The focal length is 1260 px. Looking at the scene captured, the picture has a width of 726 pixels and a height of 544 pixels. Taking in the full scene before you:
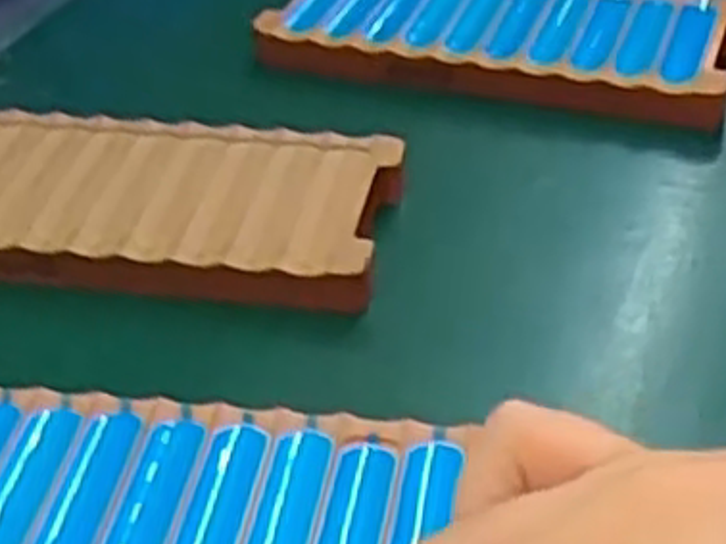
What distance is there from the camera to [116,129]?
0.422 m

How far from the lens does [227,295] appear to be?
366 millimetres

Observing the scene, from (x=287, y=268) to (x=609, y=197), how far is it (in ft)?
0.371

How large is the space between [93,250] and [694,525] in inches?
8.87

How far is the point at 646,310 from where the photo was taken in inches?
14.17

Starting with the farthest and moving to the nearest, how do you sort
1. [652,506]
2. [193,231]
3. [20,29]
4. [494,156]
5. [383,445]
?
[20,29] → [494,156] → [193,231] → [383,445] → [652,506]

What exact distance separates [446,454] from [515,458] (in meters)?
0.071

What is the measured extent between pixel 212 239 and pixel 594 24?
0.206 metres

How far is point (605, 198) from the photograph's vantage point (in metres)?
0.403

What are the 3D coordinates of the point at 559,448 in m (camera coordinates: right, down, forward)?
(0.036, 0.032, 0.227)

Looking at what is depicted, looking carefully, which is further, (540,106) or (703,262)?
(540,106)

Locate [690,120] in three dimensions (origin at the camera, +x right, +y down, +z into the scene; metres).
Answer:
(0.114, -0.053, 0.436)

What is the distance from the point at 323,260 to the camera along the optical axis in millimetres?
358

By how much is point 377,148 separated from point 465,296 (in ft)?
0.199

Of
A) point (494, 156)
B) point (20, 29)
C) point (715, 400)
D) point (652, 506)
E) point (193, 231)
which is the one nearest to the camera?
point (652, 506)

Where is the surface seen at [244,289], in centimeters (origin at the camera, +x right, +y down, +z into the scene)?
(-3.4, 0.5, 36.4)

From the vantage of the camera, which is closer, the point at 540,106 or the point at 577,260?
the point at 577,260

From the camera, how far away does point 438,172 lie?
1.399 feet

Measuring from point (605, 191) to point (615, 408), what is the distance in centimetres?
9.6

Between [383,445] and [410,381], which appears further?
[410,381]

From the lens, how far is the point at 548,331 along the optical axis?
365 millimetres

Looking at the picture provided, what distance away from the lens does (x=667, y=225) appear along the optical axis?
38.8 cm

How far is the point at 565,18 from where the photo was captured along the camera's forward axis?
49.2 centimetres
